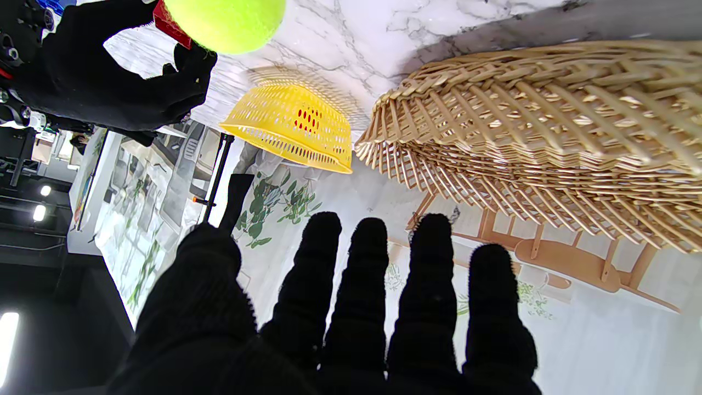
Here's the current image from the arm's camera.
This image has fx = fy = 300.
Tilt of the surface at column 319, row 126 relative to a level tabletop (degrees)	72
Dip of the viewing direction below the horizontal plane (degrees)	6
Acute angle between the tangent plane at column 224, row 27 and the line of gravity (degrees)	64
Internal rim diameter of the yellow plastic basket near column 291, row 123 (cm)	16.3
